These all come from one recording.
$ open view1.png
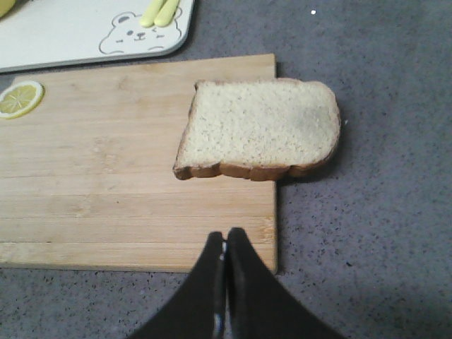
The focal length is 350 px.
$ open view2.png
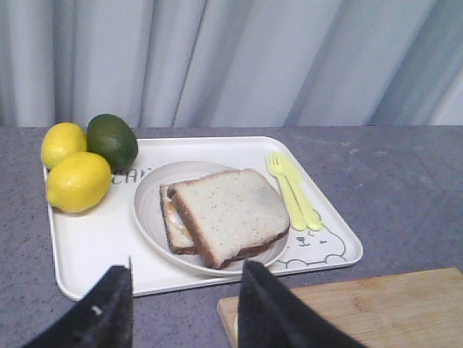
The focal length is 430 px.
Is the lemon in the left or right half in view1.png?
Left

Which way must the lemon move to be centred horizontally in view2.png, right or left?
Right

